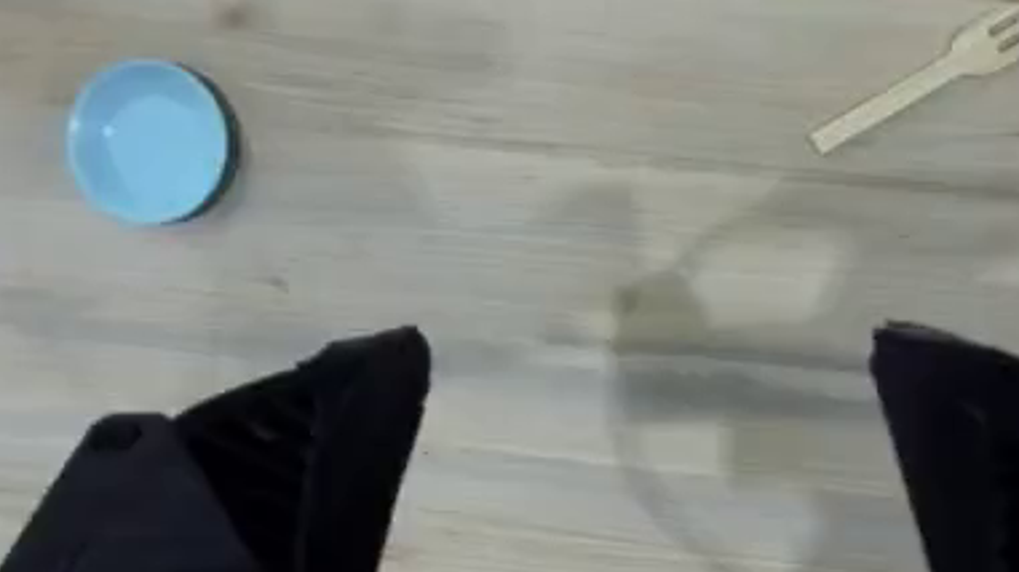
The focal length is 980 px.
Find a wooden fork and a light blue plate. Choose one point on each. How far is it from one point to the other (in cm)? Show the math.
Wooden fork: at (996, 41), depth ≈ 45.3 cm
Light blue plate: at (145, 126), depth ≈ 47.5 cm
Offset across the image ≈ 40.7 cm
Depth offset = 47.5 - 45.3 = 2.2 cm
Total distance = √(offset across the image² + depth offset²) = √(40.7² + 2.2²) = 40.8 cm
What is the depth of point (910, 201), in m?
0.46
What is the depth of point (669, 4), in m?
0.46
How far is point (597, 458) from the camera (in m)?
0.48
